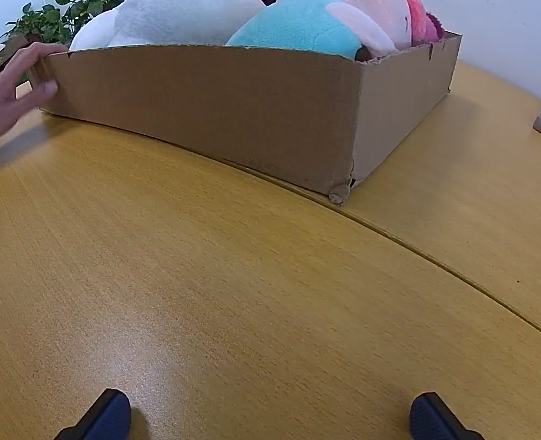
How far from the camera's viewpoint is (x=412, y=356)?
0.373 feet

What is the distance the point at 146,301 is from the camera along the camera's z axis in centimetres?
13.4

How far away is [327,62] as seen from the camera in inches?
5.39

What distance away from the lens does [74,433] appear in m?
0.065

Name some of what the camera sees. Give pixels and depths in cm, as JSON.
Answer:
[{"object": "brown cardboard box", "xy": [224, 99], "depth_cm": 18.5}]

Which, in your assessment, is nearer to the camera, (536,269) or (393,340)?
(393,340)

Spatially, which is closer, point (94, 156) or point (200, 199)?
point (200, 199)

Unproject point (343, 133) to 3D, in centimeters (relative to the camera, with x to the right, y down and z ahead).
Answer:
(3.5, -4.3, 15.7)

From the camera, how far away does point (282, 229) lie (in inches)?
6.57

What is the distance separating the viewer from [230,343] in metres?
0.119

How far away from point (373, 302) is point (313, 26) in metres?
0.158

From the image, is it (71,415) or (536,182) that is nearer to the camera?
(71,415)

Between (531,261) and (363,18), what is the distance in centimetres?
18.4

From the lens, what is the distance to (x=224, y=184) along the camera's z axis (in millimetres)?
197

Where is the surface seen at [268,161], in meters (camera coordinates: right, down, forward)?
(-0.001, -0.035, 0.195)

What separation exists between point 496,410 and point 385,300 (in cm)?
6.9

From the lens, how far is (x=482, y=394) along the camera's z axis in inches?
3.90

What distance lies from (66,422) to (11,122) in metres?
0.300
